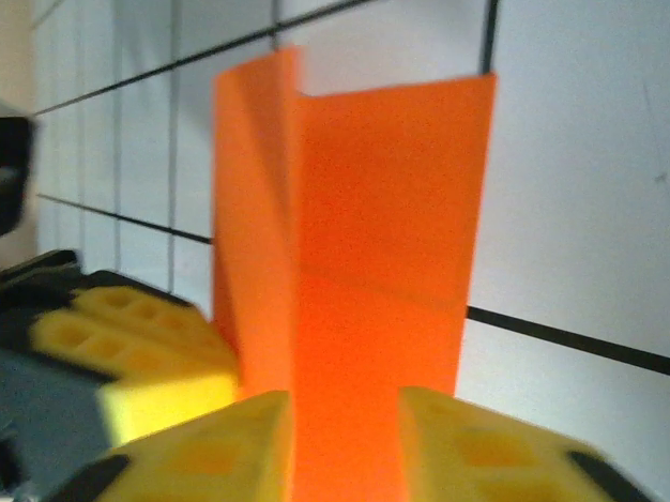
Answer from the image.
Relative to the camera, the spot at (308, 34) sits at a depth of 169 millimetres.
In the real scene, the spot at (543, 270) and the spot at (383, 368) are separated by 65 millimetres, point to point.
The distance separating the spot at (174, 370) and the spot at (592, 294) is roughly 116 millimetres.
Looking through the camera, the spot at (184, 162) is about 249 millimetres away.
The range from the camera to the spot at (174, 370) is 126 millimetres.
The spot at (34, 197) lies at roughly 560 millimetres from the camera.
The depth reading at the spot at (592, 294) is 103 millimetres.
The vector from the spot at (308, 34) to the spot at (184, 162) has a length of 117 millimetres.
